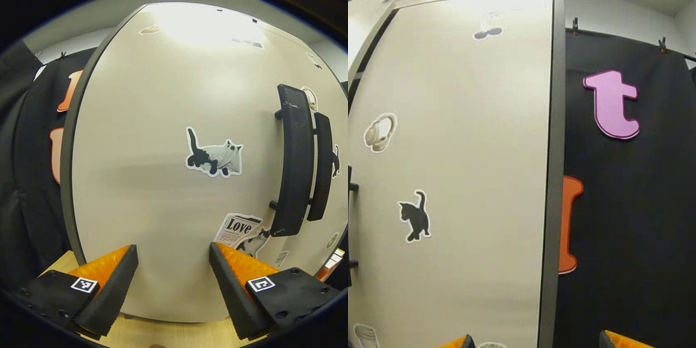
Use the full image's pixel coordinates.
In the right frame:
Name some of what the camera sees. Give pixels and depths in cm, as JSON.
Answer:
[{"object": "shoe cabinet", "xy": [449, 241], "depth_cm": 24.7}]

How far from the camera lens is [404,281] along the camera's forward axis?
238 millimetres

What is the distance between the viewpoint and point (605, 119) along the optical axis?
0.774 meters

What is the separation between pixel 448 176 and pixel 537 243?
11.8cm

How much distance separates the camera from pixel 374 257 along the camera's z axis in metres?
0.242

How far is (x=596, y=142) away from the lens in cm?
77.5

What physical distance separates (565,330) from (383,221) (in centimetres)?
71.1

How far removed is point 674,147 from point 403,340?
36.84 inches

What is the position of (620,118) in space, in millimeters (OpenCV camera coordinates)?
(309, -209, 779)

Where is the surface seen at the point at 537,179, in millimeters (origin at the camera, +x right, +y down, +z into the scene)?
(16, 7, 260)

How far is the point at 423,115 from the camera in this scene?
0.273 m

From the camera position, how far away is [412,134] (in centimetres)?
26.8

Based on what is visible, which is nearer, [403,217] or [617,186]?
[403,217]

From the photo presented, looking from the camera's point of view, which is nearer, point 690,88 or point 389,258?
point 389,258

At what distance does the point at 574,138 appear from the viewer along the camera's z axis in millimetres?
769

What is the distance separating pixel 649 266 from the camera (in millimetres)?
721

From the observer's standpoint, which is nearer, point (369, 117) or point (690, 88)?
point (369, 117)

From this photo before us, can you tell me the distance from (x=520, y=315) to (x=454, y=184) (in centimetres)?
16.8
